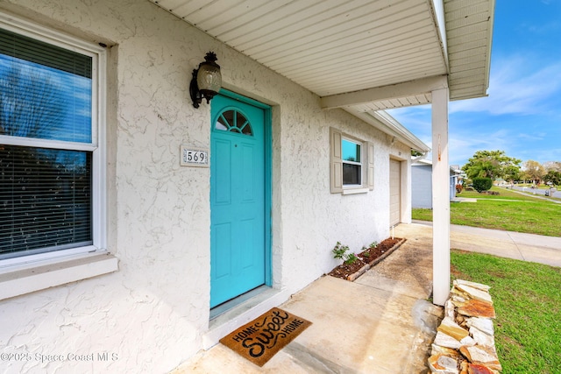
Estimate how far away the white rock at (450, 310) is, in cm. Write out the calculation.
Endpoints: (450, 298), (449, 318)
Actual size ≈ 22.8 cm
Size in the image = sqrt((450 - 449)^2 + (318 - 298)^2) = 20 px
Focal length ≈ 260 px
Depth = focal length * actual size / size in the image = 260 * 22.8 / 20 = 296.4 cm
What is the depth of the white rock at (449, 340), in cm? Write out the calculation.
Endpoints: (435, 336), (459, 348)
Actual size ≈ 23.3 cm
Size in the image = sqrt((459 - 435)^2 + (348 - 336)^2) = 27 px
Depth = focal length * actual size / size in the image = 260 * 23.3 / 27 = 224.4 cm
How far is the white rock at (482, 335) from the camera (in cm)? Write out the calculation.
Endpoints: (469, 331), (494, 343)
Actual size ≈ 24.3 cm
Size in the image = sqrt((494 - 469)^2 + (343 - 331)^2) = 28 px
Depth = focal length * actual size / size in the image = 260 * 24.3 / 28 = 225.6 cm
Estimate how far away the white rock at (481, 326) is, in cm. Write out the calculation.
Endpoints: (465, 318), (493, 329)
Actual size ≈ 28.9 cm
Size in the image = sqrt((493 - 465)^2 + (329 - 318)^2) = 30 px
Depth = focal length * actual size / size in the image = 260 * 28.9 / 30 = 250.5 cm
